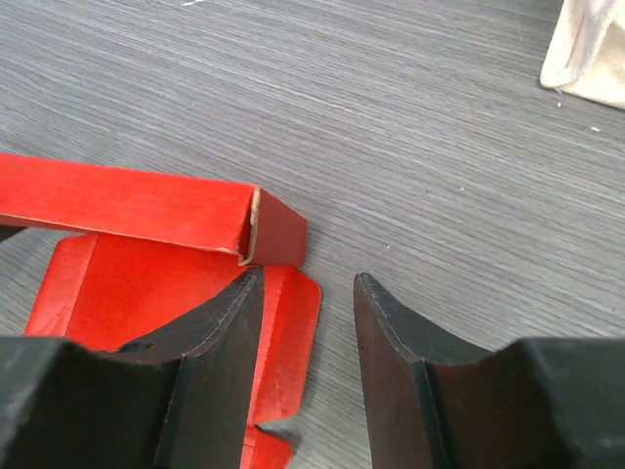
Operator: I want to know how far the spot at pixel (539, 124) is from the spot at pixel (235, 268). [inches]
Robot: 6.8
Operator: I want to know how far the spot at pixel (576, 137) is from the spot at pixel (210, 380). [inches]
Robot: 8.3
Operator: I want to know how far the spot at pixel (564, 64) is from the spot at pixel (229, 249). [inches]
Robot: 7.9
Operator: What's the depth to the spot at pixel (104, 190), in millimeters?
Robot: 132
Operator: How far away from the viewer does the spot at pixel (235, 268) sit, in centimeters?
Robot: 17.7
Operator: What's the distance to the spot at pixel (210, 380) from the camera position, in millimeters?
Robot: 76
